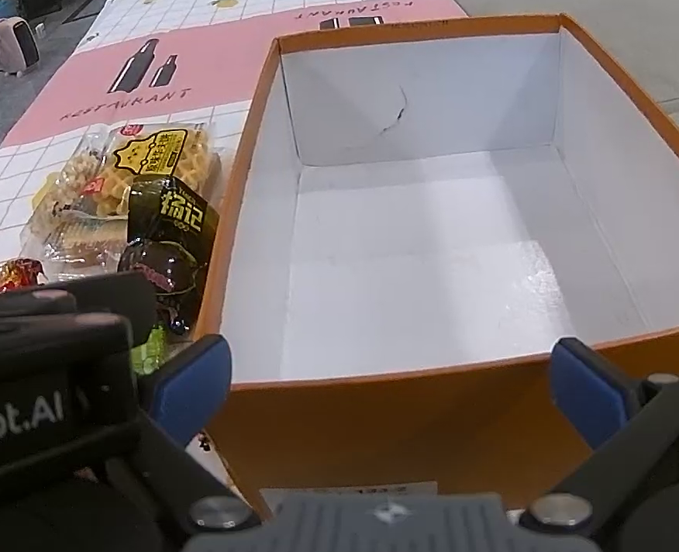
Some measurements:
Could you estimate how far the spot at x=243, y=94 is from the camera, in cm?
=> 58.6 centimeters from the camera.
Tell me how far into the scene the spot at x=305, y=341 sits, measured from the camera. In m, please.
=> 0.334 meters.
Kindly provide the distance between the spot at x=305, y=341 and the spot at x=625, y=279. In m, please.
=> Close to 0.197 meters.
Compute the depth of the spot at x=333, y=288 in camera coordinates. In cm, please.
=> 36.1 centimeters.
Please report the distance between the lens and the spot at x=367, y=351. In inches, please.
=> I'd say 12.7 inches.
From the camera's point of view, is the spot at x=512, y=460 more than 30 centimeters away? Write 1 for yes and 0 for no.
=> 0
